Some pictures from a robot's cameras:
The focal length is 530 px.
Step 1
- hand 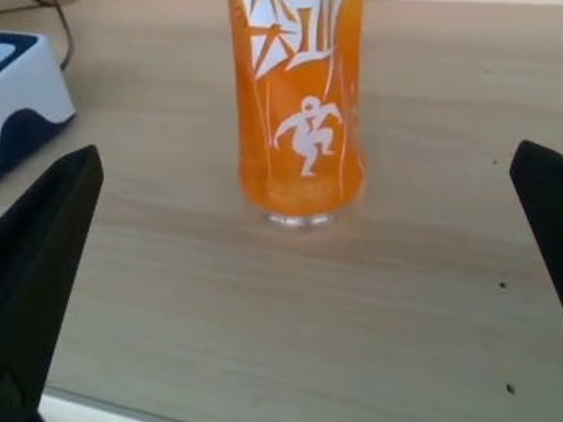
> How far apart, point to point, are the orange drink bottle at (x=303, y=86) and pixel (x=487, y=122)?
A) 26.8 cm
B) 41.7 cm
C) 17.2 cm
C)
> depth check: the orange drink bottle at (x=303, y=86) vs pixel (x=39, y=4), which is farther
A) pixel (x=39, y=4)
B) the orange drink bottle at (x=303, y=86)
A)
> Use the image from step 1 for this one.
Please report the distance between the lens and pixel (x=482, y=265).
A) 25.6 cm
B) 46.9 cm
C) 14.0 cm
A)
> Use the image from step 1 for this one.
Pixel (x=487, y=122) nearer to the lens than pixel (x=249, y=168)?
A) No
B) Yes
A)
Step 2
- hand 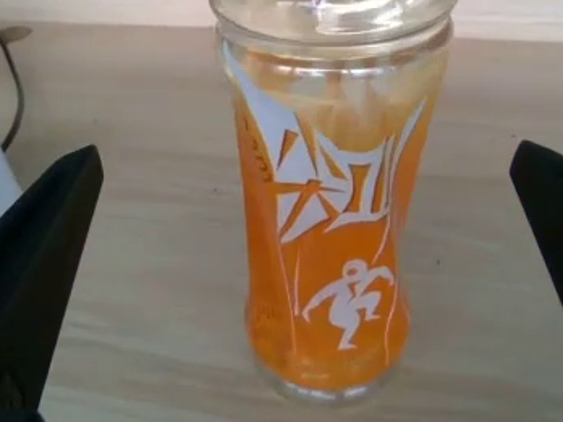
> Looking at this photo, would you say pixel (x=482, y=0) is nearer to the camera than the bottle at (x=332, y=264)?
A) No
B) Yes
A)
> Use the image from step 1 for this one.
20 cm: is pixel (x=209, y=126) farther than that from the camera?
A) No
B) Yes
B)
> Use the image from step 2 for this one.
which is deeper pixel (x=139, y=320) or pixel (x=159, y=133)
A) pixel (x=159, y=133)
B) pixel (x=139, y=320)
A)
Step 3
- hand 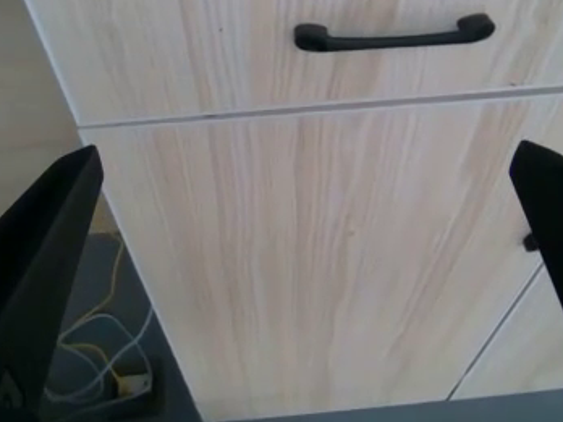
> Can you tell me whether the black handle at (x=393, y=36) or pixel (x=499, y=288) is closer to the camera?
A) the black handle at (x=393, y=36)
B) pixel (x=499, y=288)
A)
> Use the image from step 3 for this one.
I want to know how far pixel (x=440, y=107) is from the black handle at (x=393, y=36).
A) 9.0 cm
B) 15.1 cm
A)
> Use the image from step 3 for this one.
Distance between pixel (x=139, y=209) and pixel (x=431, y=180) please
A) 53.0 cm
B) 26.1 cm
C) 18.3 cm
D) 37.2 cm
B)
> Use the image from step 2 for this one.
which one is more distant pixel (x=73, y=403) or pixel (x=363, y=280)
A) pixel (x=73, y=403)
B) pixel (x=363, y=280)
A)
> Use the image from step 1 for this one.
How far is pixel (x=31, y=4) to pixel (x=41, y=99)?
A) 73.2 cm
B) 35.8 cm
B)
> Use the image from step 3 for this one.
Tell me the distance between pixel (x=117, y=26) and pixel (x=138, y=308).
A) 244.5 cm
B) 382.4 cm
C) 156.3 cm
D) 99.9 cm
D)
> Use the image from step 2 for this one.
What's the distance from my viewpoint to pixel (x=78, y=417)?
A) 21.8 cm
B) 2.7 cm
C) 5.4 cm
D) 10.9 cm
A)
